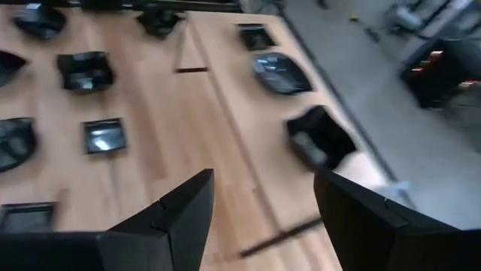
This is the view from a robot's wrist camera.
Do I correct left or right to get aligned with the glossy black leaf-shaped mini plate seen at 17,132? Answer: left
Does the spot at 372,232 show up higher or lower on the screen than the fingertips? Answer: lower
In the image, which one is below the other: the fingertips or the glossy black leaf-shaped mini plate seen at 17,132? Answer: the fingertips
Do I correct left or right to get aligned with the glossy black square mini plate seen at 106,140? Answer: left
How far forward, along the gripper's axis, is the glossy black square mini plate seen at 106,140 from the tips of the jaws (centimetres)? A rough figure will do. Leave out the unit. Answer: 28
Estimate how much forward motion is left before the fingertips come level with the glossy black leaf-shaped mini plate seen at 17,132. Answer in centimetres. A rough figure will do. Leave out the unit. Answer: 24
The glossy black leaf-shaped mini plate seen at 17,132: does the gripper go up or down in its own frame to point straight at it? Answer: down
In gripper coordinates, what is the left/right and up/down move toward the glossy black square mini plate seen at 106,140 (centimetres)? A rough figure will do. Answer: left: 24, down: 9
